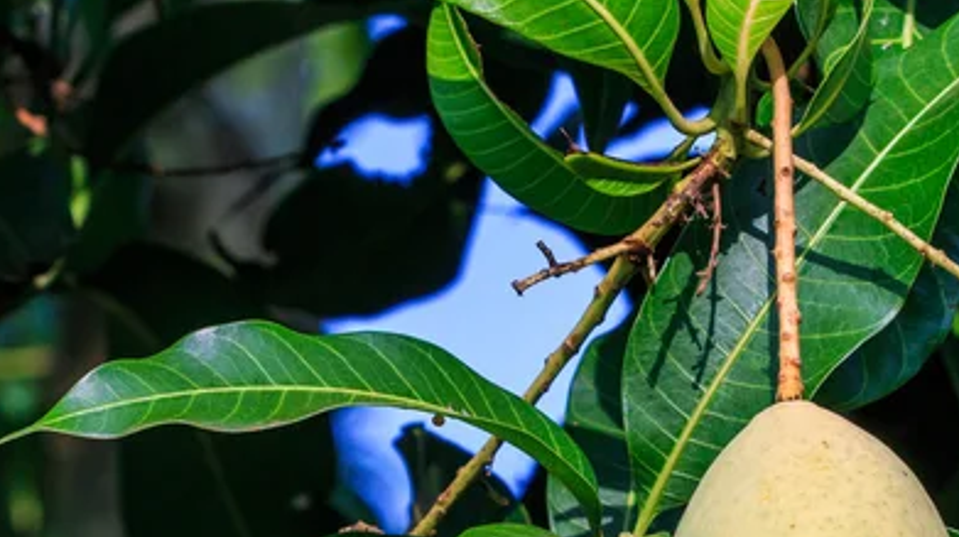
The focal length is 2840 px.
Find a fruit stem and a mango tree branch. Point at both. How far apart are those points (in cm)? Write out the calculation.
Fruit stem: at (783, 226), depth ≈ 56.5 cm
Mango tree branch: at (592, 317), depth ≈ 61.8 cm
Gap in the image plane ≈ 4.0 cm
Depth gap = 61.8 - 56.5 = 5.3 cm
Total distance = sqrt(gap in the image plane^2 + depth gap^2) = sqrt(4.0^2 + 5.3^2) = 6.6 cm
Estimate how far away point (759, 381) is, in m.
0.637
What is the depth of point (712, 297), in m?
0.636
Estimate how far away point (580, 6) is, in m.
0.594
